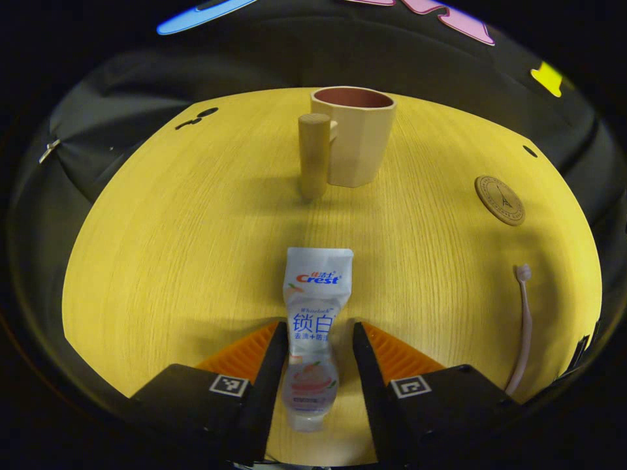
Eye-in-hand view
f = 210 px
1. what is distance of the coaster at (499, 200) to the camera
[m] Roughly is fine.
It's about 0.20 metres away.
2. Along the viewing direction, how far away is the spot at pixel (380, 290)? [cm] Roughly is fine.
Looks like 16 centimetres.
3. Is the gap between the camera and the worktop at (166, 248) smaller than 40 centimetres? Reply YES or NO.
YES
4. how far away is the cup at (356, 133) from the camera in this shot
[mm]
That's 147 millimetres.
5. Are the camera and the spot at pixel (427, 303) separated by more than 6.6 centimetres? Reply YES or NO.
YES
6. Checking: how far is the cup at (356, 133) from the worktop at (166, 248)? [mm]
They're about 223 millimetres apart.
